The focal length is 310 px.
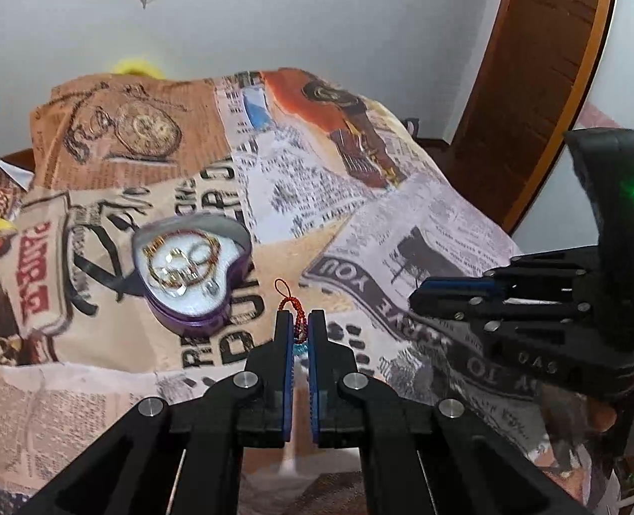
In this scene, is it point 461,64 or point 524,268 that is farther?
point 461,64

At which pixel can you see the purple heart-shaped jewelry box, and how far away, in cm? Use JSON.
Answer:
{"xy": [192, 271], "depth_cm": 22.3}

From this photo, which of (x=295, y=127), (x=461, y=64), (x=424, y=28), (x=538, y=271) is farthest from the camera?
(x=461, y=64)

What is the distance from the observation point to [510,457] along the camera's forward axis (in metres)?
0.048

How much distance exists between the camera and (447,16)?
51.96 inches

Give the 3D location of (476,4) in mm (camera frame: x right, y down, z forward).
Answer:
(1073, -1622, 1286)

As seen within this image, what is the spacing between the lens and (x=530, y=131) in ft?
4.673

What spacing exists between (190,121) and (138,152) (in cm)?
14.8

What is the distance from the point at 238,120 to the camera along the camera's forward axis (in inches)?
23.23

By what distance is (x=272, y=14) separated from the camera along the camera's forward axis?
103.3 centimetres

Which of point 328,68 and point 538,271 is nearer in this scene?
point 538,271

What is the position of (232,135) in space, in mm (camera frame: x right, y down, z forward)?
(-164, -237, 549)

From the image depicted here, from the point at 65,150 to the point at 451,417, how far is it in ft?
1.786

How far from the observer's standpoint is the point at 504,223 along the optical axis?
1.221m

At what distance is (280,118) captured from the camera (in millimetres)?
604

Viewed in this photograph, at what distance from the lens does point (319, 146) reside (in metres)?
0.459

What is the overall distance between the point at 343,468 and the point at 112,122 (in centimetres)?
54.9

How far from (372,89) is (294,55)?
53.8cm
